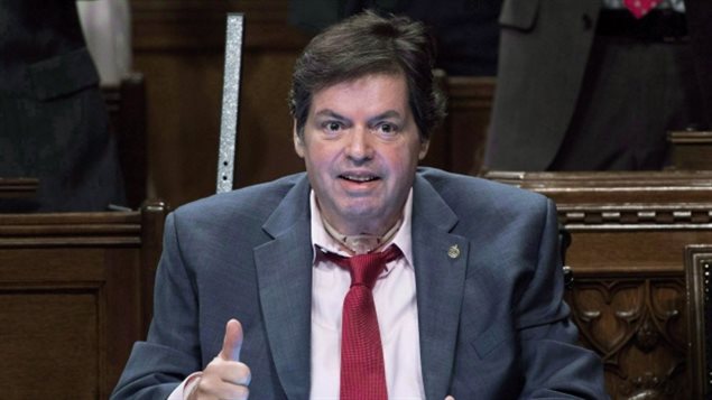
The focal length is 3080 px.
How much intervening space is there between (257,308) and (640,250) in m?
1.77

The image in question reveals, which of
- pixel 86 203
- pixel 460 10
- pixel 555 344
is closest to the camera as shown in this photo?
pixel 555 344

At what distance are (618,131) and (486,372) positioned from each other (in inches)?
152

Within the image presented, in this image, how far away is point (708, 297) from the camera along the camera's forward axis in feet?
21.3

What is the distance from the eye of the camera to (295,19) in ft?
25.2

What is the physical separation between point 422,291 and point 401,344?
10cm

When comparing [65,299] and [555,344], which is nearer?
[555,344]

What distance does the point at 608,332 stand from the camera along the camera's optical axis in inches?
283

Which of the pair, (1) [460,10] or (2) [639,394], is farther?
(1) [460,10]

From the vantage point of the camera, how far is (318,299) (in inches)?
221

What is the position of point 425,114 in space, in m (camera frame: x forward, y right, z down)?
(5.63, 0.13, -0.16)

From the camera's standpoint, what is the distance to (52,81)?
28.8 ft

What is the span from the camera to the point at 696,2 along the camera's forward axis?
8203mm

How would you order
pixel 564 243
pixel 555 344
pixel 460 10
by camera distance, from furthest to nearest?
pixel 460 10 > pixel 564 243 > pixel 555 344

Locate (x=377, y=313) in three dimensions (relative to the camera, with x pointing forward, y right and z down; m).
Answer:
(5.54, 0.04, 0.20)

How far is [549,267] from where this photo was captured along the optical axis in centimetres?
565

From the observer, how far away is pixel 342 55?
5422mm

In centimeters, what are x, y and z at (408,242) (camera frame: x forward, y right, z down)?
(569, 10, 8)

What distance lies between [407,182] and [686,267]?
1.16 meters

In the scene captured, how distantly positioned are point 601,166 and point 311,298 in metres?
3.74

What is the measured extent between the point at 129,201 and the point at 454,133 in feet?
3.85

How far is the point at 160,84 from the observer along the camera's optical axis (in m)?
12.1

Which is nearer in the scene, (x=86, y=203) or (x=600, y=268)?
(x=600, y=268)
